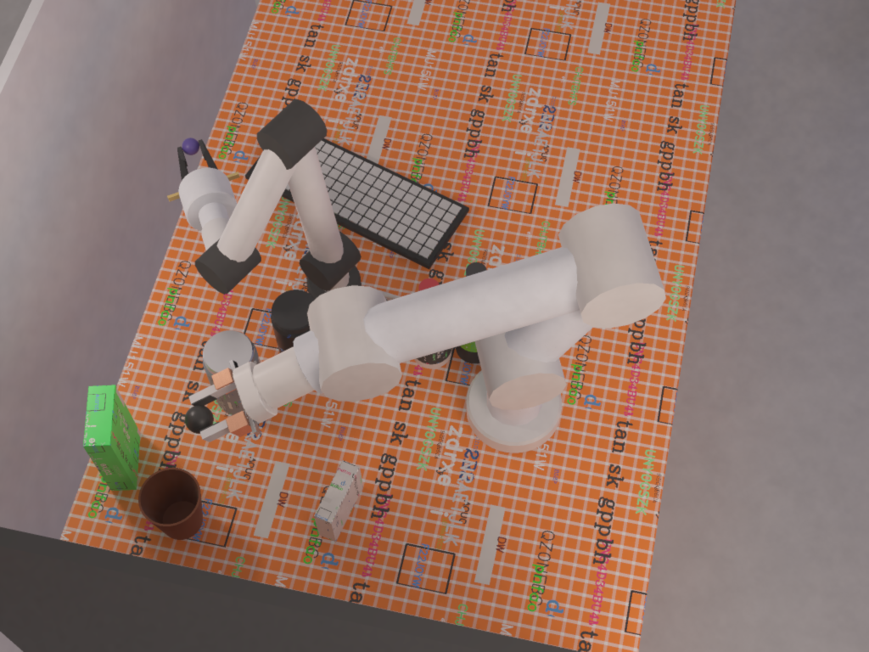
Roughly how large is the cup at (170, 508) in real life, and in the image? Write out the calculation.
True span ≈ 9.7 cm
Endpoints: (170, 468), (170, 536)
Apparent span = 536 − 468 = 68 px
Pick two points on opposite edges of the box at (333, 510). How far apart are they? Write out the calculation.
True span ≈ 11.0 cm
Endpoints: (321, 535), (356, 466)
Apparent span = √((356 − 321)² + (535 − 466)²) = 77 px
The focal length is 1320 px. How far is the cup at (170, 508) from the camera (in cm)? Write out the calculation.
Depth = focal length × true span / apparent span = 1320 × 9.7 / 68 = 188.3 cm
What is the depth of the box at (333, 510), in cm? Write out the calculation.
Depth = focal length × true span / apparent span = 1320 × 11.0 / 77 = 188.6 cm
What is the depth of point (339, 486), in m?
1.873
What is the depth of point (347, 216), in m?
2.163
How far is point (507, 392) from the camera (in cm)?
180.9
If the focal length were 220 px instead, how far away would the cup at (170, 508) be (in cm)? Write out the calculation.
Depth = focal length × true span / apparent span = 220 × 9.7 / 68 = 31.4 cm
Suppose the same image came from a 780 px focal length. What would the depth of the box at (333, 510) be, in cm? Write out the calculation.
Depth = focal length × true span / apparent span = 780 × 11.0 / 77 = 111.4 cm
